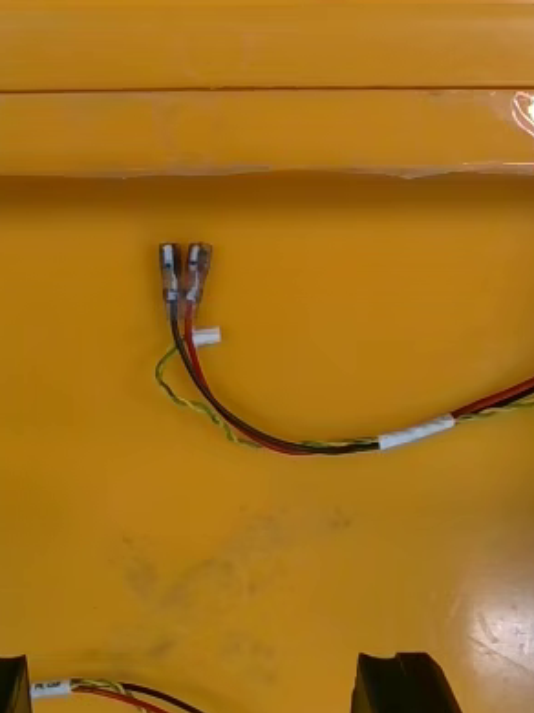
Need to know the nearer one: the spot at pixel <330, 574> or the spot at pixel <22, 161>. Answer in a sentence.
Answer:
The spot at pixel <22, 161> is closer.
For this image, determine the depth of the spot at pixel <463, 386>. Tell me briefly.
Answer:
22.8 cm or so.
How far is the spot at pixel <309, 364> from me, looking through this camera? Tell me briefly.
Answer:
Roughly 22.1 cm from the viewpoint.
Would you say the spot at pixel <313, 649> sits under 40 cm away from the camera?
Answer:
Yes.
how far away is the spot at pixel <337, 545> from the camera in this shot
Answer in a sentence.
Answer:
It's roughly 24.0 cm from the lens.
